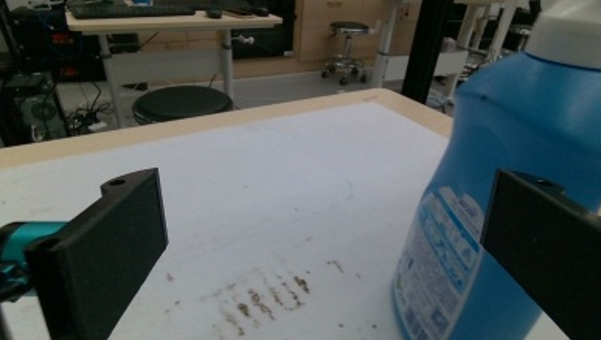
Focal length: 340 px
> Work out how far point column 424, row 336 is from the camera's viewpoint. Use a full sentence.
From the lens, point column 424, row 336 is about 19.0 cm away.
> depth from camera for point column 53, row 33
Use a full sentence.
Point column 53, row 33 has a depth from the camera of 218.6 cm.
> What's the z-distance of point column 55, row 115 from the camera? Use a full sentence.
The depth of point column 55, row 115 is 141.4 cm.
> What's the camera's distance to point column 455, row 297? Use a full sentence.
From the lens, point column 455, row 297 is about 16.7 cm away.
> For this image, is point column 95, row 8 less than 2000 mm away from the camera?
Yep.
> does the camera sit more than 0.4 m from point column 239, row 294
Nope.
